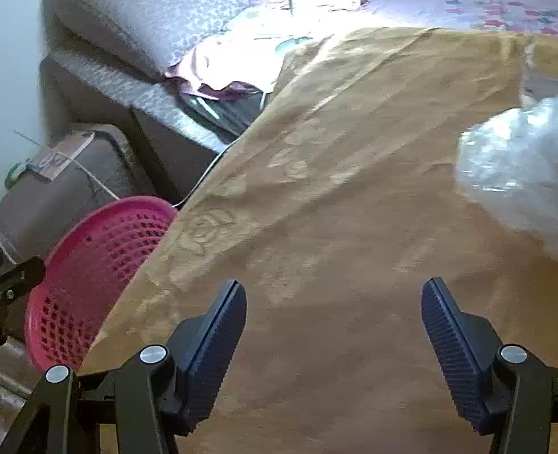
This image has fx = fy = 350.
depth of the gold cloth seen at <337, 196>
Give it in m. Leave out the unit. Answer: 0.191
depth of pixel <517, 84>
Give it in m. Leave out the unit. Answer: 0.217
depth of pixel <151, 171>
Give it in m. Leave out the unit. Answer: 0.950
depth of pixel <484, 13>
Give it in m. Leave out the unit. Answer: 0.679
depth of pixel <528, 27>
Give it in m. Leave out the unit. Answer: 0.580
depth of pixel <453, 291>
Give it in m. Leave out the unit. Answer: 0.138
